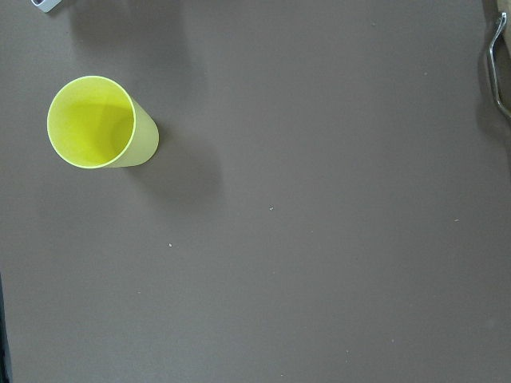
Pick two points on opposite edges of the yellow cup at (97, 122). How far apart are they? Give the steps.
Physical span ≈ 9.2 cm
Endpoints: (47, 122), (155, 122)
Apparent span = 155 - 47 = 108 px
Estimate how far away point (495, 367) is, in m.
0.337
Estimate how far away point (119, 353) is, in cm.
37.0
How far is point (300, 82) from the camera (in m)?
0.360
